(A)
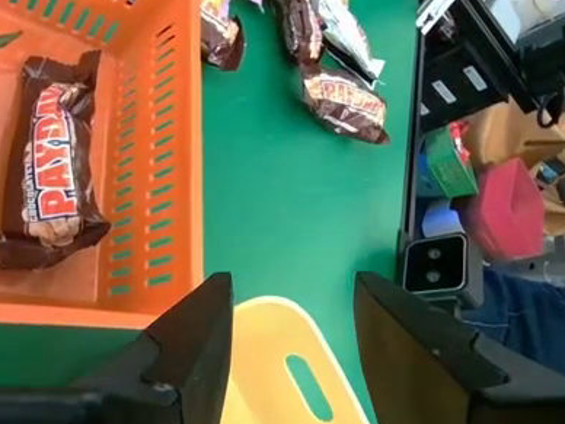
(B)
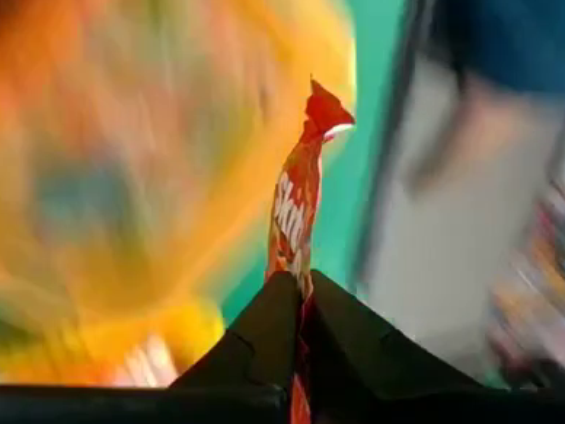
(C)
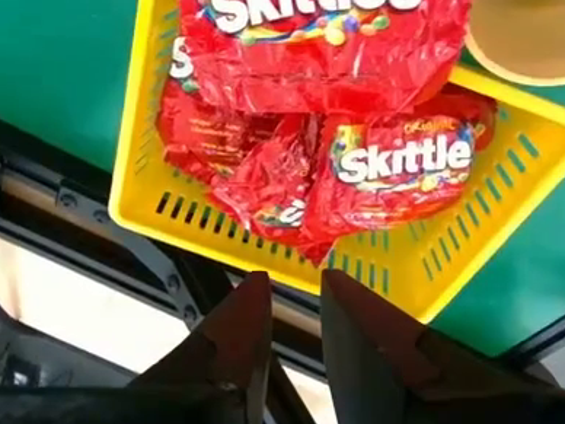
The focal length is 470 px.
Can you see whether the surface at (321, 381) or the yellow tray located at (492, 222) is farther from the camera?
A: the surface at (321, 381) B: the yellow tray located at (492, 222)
A
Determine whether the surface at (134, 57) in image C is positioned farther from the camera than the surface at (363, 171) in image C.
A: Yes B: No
B
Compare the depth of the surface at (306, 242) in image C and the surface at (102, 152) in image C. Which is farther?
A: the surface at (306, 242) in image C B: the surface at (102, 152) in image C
B
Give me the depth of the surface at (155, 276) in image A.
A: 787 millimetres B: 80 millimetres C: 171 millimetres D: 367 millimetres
C
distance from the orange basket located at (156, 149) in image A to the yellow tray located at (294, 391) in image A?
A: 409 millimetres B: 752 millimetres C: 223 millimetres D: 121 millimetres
D
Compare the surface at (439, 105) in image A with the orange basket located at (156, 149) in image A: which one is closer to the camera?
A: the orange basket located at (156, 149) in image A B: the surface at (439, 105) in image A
A
